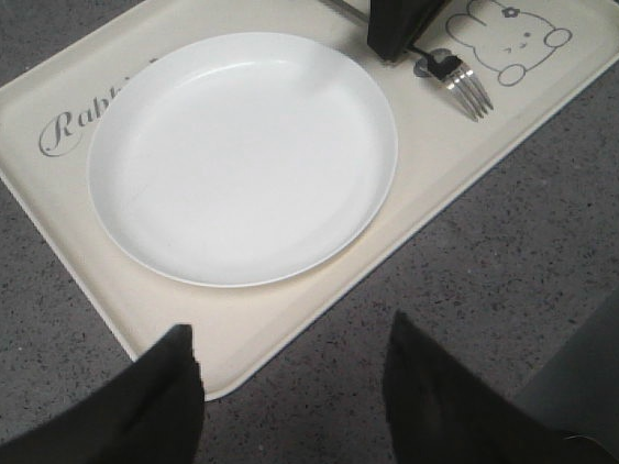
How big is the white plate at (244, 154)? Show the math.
True size ≈ 18.5 cm
Edges: (88, 159), (396, 159)
Apparent size = 396 - 88 = 308 px
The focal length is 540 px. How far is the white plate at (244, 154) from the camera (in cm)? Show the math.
Distance = focal length * true size / apparent size = 540 * 18.5 / 308 = 32.4 cm
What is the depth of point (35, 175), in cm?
34.9
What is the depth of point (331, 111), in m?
0.347
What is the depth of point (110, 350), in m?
0.291
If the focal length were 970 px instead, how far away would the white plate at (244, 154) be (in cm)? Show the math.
Distance = focal length * true size / apparent size = 970 * 18.5 / 308 = 58.3 cm
